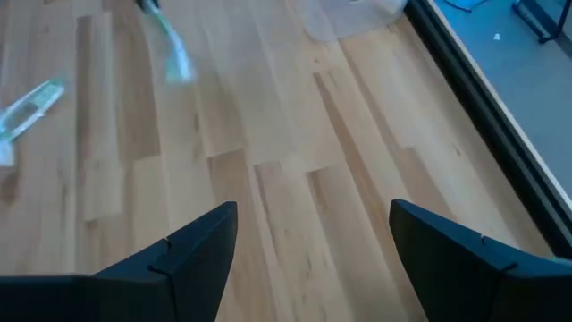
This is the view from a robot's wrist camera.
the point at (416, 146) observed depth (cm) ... 29.0
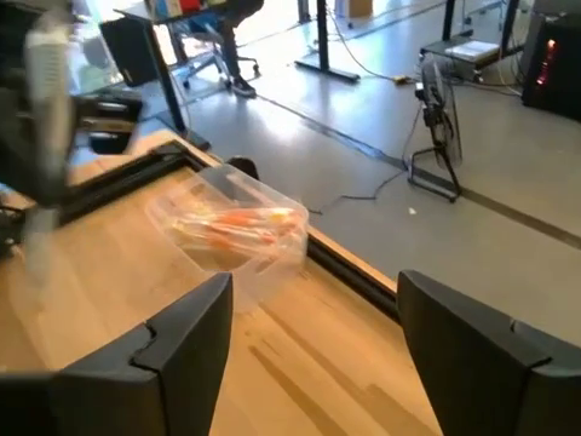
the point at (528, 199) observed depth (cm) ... 183.7
